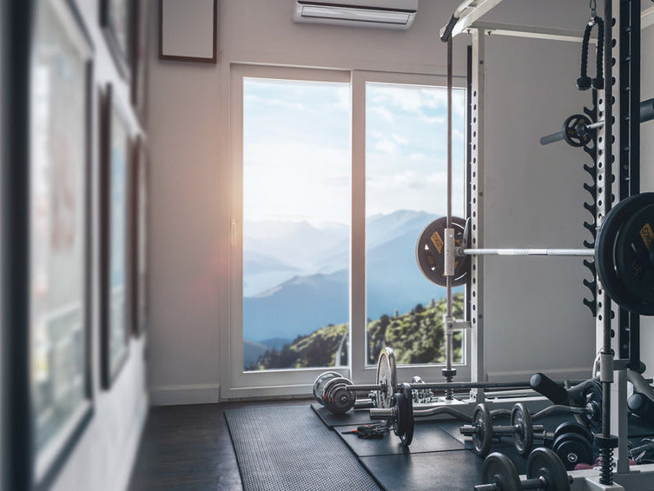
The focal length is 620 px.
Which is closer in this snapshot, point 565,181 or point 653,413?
point 653,413

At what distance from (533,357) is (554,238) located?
2.22 feet

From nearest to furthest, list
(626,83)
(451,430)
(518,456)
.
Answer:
(626,83) → (518,456) → (451,430)

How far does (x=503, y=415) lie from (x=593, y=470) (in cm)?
79

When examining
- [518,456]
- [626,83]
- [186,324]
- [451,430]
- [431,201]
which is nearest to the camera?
[186,324]

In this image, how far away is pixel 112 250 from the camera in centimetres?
21

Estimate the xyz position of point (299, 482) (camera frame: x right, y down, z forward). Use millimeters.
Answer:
(-85, 724, 1882)

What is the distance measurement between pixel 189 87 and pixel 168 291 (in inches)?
4.5

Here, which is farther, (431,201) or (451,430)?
(431,201)

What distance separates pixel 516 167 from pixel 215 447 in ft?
10.4

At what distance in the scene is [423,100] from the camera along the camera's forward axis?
450cm

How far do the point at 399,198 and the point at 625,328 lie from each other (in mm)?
2452

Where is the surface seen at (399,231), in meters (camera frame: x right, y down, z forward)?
(0.48, -0.09, 4.08)

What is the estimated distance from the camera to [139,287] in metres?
0.25

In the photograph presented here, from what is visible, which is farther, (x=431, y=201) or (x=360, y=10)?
(x=431, y=201)

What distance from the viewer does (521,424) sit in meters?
2.04

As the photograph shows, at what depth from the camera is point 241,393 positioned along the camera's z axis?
114 inches

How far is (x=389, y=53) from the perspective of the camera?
3236 millimetres

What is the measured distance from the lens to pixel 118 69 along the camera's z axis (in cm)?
22

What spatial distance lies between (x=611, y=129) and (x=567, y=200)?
5.97 ft

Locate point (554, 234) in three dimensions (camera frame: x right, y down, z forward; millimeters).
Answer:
(1276, -63, 3416)

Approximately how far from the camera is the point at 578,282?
3470 mm

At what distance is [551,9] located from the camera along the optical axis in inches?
136
